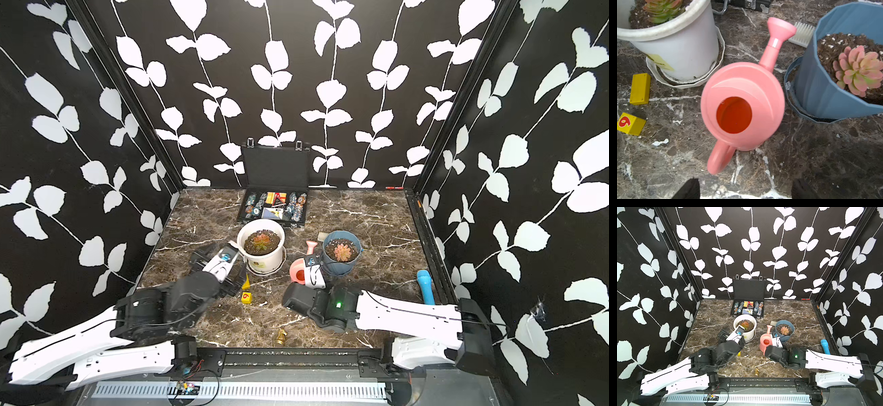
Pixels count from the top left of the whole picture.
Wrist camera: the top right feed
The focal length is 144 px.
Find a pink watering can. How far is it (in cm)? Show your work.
Location: (742, 94)
Edges: (703, 90), (784, 102)
Size in the image = √((784 − 703)² + (102 − 90)²) = 82 px
Actual size ≈ 8.7 cm
Distance from the camera = focal length × actual size / size in the image = 144 × 8.7 / 82 = 15.3 cm
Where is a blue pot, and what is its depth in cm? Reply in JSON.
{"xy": [818, 90], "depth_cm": 18.3}
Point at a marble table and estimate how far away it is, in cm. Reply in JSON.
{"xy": [873, 169], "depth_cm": 24.3}
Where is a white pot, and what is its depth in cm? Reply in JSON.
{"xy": [684, 54], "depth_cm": 22.3}
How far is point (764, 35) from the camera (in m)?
0.330
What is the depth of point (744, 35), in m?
0.332
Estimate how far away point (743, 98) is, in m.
0.153
